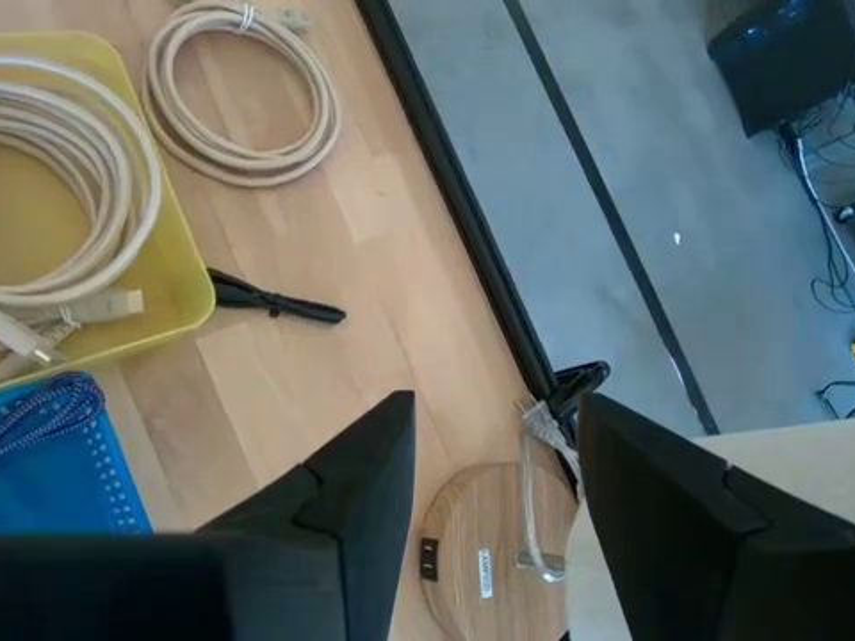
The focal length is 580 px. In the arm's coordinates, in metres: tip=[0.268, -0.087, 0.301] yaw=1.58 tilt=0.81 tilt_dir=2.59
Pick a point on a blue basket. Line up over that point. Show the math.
Blue basket: pixel (56, 488)
Going straight down, the gripper lands at: (226, 471)
Error right in the image ~ -0.092 m
Error up in the image ~ -0.012 m
Image right, in the arm's axes = (cos(yaw), sin(yaw)) = (cos(1.58), sin(1.58)) = (-0.009, 1.000)
Image up, in the arm's axes = (-sin(yaw), cos(yaw)) = (-1.000, -0.009)
Move = error right * image right + error up * image up = -0.092 * (-0.009, 1.000) + (-0.012) * (-1.000, -0.009) = (0.013, -0.092) m
Goal = tip + move = (0.268, -0.087) + (0.013, -0.092) = (0.281, -0.179) m
Distance to move = sqrt(0.013**2 + (-0.092)**2) = 0.093 m
Lined up before the move (within 0.02 m)? 0.093 >= 0.02, so no
